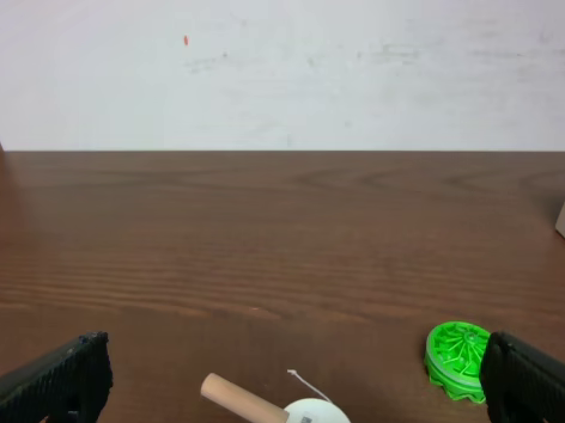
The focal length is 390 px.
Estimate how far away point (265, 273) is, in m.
0.37
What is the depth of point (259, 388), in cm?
26.8
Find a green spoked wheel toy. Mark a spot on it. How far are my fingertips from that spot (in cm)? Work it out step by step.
Where the fingertips would meet: at (286, 353), depth ≈ 9.5 cm
Green spoked wheel toy: at (456, 342), depth ≈ 26.4 cm
Forward = object depth − fingertip depth = 26.4 − 9.5 = 16.9 cm
Right of the fingertips ≈ 11.4 cm
Down from the fingertips ≈ 5.3 cm
Total distance = √(forward² + right² + down²) = √(16.9² + 11.4² + 5.3²) = 21.1 cm
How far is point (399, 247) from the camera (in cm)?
39.8
